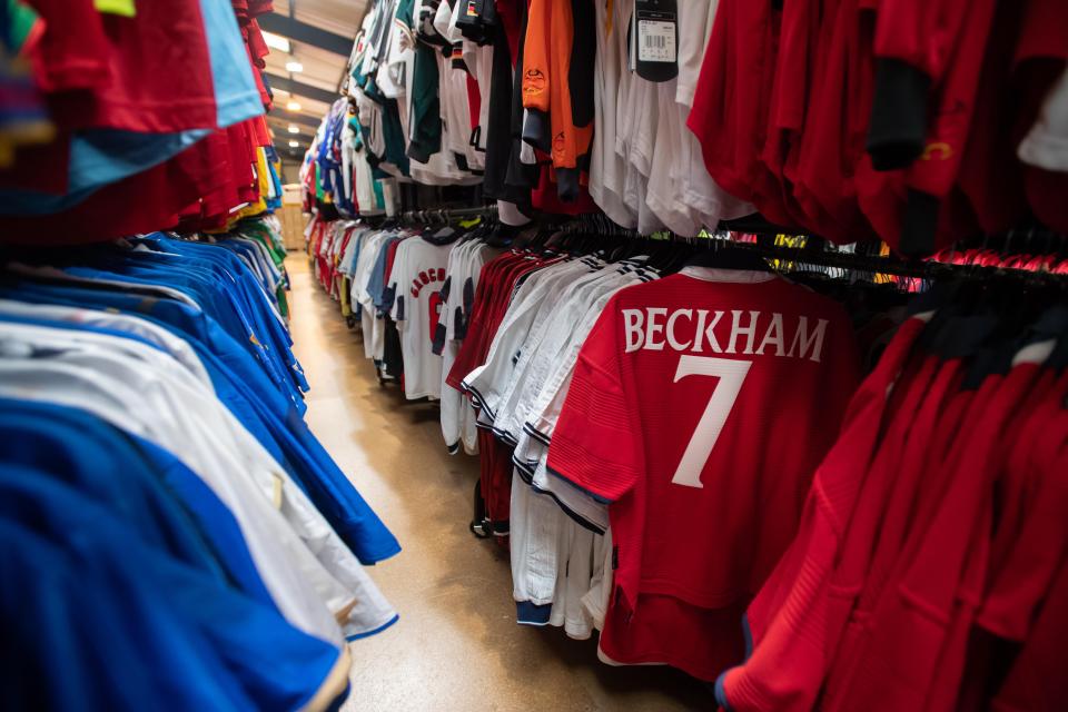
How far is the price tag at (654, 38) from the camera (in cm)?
97.2
